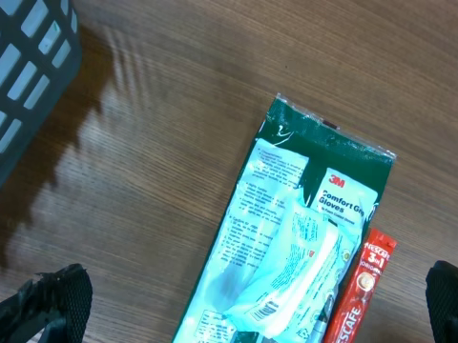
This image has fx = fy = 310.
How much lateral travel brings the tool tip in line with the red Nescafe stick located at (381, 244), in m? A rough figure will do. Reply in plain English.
To line the gripper up with the red Nescafe stick located at (381, 244), it needs to move 0.11 m right.
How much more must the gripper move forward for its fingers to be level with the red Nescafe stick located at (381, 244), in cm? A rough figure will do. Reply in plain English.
The axial distance from the jaws to the red Nescafe stick located at (381, 244) is 17 cm.
